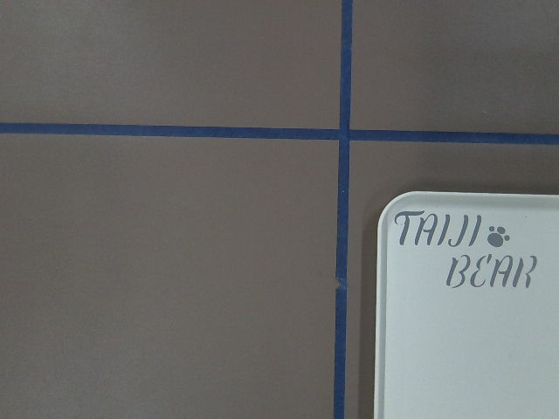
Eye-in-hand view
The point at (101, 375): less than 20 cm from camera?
No

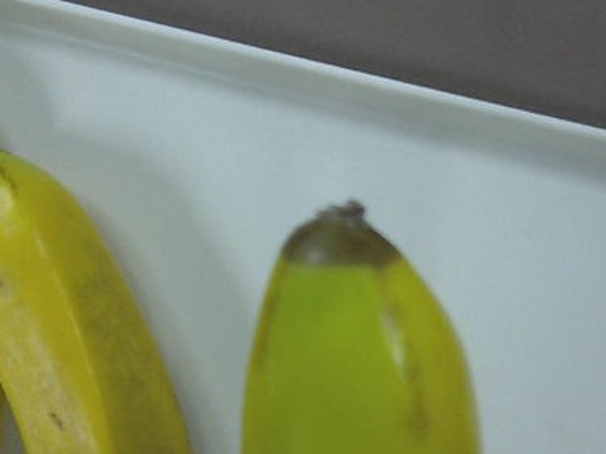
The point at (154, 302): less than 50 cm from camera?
Yes

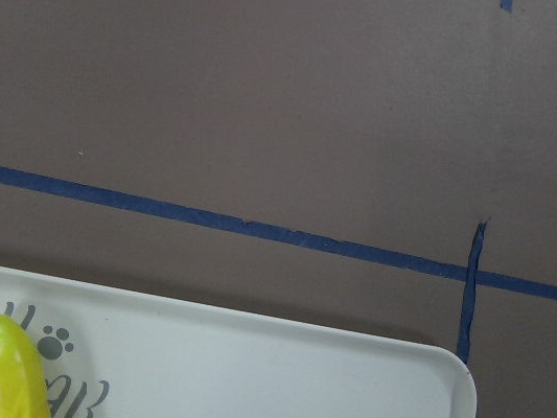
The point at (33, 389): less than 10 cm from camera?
No

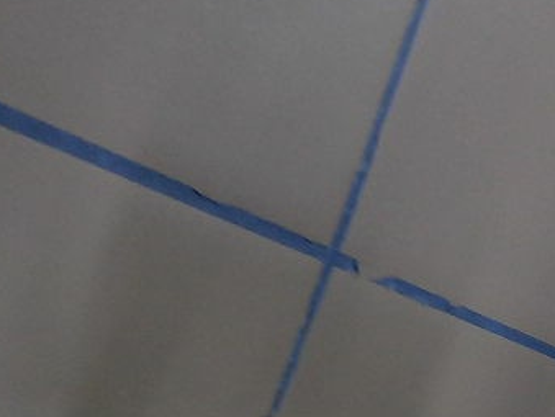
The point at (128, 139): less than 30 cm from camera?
No

